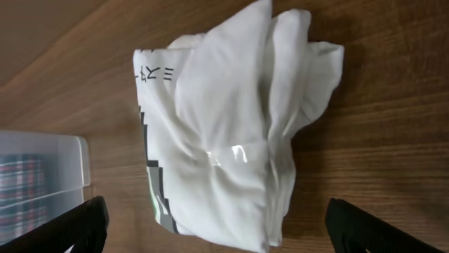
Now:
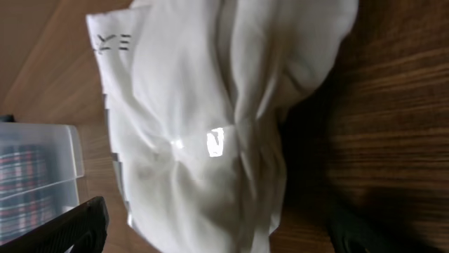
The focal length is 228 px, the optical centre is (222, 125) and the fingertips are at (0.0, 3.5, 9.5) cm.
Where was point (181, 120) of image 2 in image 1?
[225, 136]
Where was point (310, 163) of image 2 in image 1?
[309, 168]
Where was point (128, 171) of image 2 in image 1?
[169, 174]
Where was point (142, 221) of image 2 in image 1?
[183, 212]
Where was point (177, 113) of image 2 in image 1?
[222, 131]
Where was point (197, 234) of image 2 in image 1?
[237, 218]
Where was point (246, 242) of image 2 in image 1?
[270, 224]
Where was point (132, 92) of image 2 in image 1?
[175, 113]
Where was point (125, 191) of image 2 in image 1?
[165, 190]
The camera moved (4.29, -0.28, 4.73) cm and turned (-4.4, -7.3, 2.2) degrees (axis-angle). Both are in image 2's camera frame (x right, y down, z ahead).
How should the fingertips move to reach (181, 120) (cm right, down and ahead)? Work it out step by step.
In image 1: (225, 136)
Lens distortion: small
Corrected for the turn = (225, 136) rotated by (4.4, 7.3, -2.2) degrees = (254, 118)
Parallax in x = 254 − 181 = 73 px
Pixels from centre = 254 − 222 = 32 px
Depth = (focal length × move right − pixels from centre × move ahead) ÷ parallax = (228 × 4.29 − 32 × 4.73) ÷ 73 = (978.12 − 151.36) ÷ 73 = 826.76 ÷ 73 = 11.3 cm
Right of the camera = (x − centre x) × depth ÷ focal length = (181 − 222) × 11.3 ÷ 228 = -2.0 cm
Down from the camera = (y − centre y) × depth ÷ focal length = (120 − 125) × 11.3 ÷ 228 = -0.2 cm
Offset = (right, down, depth) − fingertips = (-2.0, -0.2, 11.3) − (0.0, 3.5, 9.5) = (-2.0, -3.7, 1.8) cm
Between the fingers? no
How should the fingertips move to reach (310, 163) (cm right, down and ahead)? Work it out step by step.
In image 1: (309, 168)
Lens distortion: small
Corrected for the turn = (309, 168) rotated by (4.4, 7.3, -2.2) degrees = (344, 148)
Parallax in x = 344 − 310 = 34 px
Pixels from centre = 344 − 222 = 122 px
Depth = (focal length × move right − pixels from centre × move ahead) ÷ parallax = (228 × 4.29 − 122 × 4.73) ÷ 34 = (978.12 − 577.06) ÷ 34 = 401.06 ÷ 34 = 11.8 cm
Right of the camera = (x − centre x) × depth ÷ focal length = (310 − 222) × 11.8 ÷ 228 = 4.6 cm
Down from the camera = (y − centre y) × depth ÷ focal length = (163 − 125) × 11.8 ÷ 228 = 2.0 cm
Offset = (right, down, depth) − fingertips = (4.6, 2.0, 11.8) − (0.0, 3.5, 9.5) = (4.6, -1.5, 2.3) cm
Between the fingers? no
